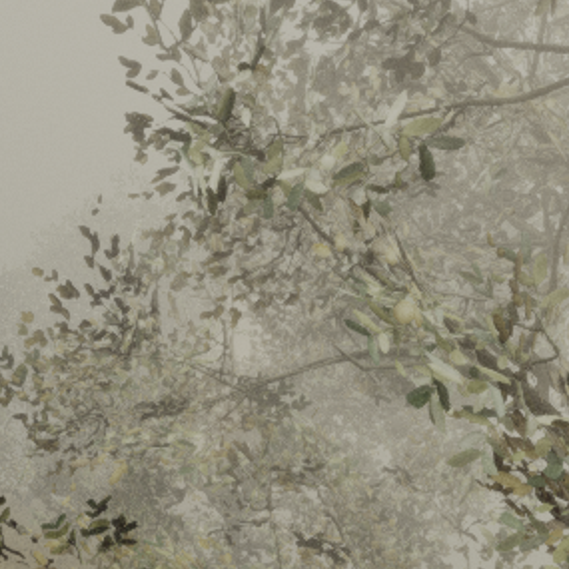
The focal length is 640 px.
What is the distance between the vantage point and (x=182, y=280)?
885 cm

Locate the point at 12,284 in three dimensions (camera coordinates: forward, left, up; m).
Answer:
(29.73, 12.91, -0.14)

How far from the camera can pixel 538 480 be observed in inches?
146

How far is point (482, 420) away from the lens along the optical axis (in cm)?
403

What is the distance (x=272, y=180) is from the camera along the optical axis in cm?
425

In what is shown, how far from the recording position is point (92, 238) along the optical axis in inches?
244

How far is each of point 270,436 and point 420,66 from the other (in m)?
4.78

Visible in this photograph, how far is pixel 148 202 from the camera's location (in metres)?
29.5

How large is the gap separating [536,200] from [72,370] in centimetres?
690

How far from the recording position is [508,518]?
3608 millimetres

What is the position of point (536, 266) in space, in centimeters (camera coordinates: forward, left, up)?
(458, -169, 7)

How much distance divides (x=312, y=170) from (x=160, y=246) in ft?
18.6

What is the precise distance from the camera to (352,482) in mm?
9189

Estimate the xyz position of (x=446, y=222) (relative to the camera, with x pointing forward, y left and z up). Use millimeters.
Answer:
(10031, -2355, 811)

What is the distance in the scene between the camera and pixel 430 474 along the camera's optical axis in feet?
46.6
